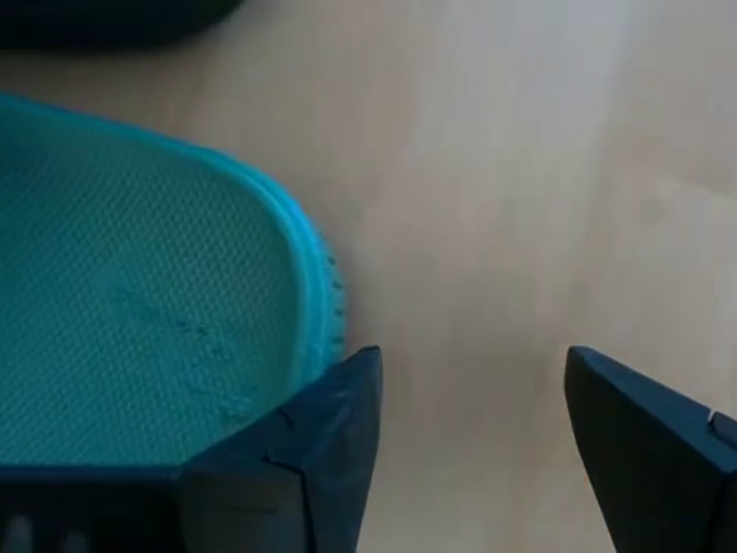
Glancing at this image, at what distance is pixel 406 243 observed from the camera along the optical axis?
4.48 inches

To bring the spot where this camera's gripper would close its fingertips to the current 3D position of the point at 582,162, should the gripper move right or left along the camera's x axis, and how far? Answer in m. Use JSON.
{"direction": "right", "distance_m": 0.030}

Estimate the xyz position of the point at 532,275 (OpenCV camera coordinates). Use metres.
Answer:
(0.038, 0.000, 0.111)

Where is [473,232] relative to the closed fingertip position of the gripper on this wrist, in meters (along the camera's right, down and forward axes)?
(0.004, -0.030, 0.005)

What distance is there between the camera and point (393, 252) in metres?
0.114

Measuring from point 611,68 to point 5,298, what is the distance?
0.496ft

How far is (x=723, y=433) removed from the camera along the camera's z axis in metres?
0.062

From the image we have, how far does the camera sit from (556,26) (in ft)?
0.381

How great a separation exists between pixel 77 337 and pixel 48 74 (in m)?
0.063

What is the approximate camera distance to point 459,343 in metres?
0.111

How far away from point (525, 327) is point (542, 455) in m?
0.029

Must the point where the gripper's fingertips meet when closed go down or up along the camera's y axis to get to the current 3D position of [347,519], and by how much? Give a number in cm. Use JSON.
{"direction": "down", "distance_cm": 2.2}

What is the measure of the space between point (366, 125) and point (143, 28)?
5.6 centimetres

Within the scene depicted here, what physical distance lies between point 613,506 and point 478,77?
0.310 ft

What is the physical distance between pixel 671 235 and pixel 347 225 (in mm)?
75

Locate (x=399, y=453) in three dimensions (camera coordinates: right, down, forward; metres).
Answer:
(0.007, 0.039, 0.110)

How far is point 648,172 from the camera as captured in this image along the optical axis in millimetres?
111

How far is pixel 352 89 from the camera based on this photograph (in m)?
0.118

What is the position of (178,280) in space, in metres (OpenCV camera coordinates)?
(-0.042, 0.001, 0.114)

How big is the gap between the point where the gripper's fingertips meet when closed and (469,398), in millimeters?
8

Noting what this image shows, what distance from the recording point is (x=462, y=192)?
114 mm

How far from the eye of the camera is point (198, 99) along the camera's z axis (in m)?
0.121
